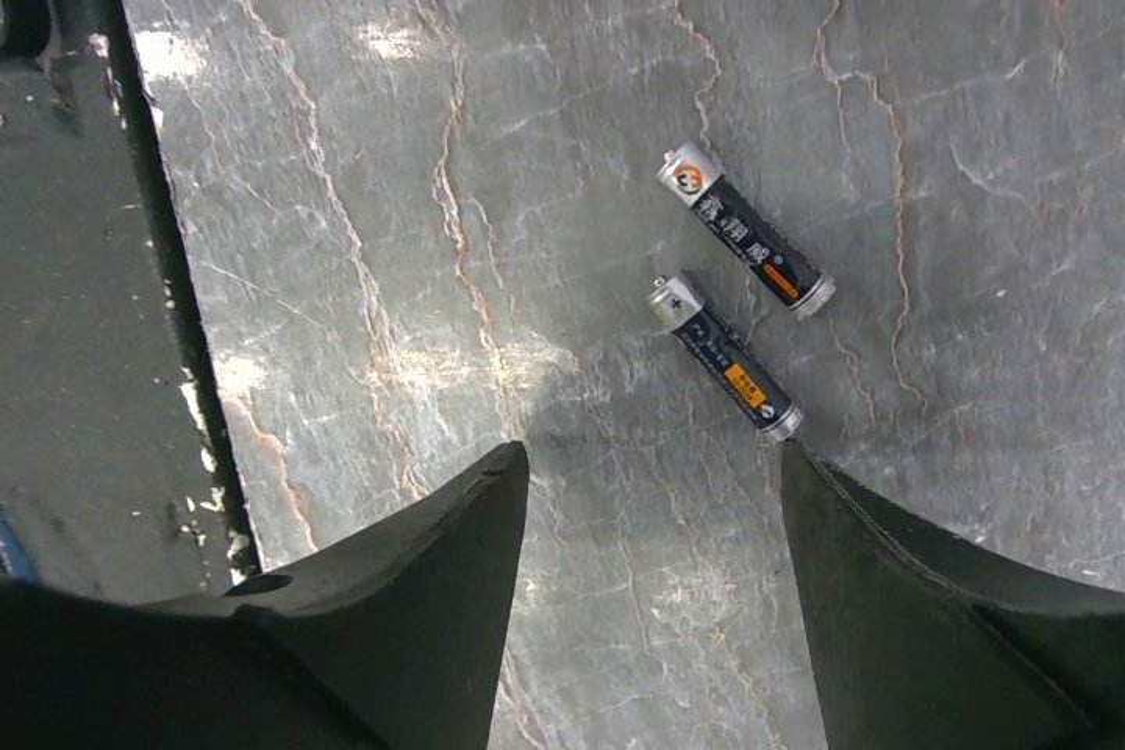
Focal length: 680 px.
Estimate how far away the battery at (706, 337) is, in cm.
14.5
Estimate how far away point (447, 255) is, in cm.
14.8
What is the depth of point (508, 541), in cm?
12.8
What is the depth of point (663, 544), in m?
0.165
